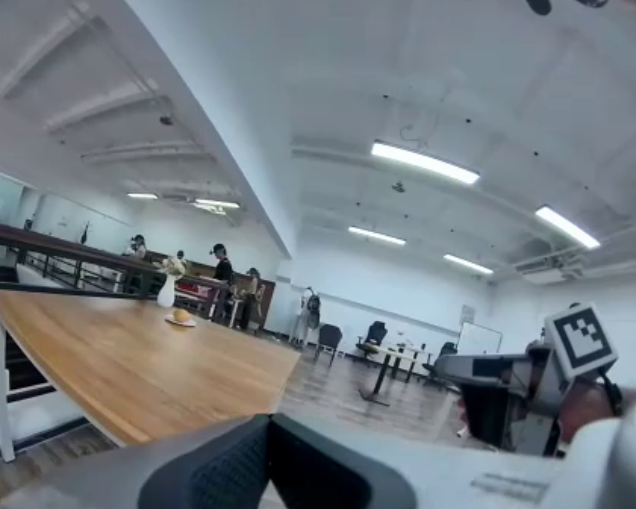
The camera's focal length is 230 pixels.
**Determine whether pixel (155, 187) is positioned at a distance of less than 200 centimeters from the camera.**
No

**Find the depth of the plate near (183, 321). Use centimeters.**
The plate near (183, 321) sits about 88.8 centimeters away.

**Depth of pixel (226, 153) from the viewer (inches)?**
Pixel (226, 153) sits about 76.7 inches away.

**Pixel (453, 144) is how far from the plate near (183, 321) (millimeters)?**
~3833 millimeters

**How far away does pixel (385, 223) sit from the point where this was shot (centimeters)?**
The camera is 569.9 centimeters from pixel (385, 223).

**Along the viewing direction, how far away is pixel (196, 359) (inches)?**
The camera is 21.8 inches from pixel (196, 359).

